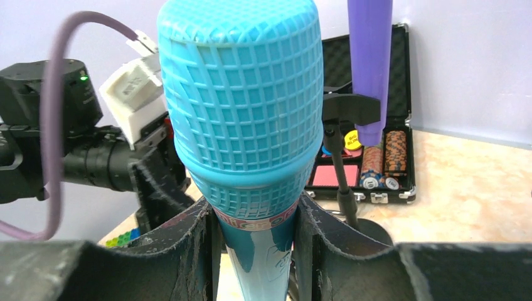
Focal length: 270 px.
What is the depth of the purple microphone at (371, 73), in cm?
23.4
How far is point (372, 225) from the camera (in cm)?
46.5
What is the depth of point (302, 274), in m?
0.10
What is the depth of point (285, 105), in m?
0.07
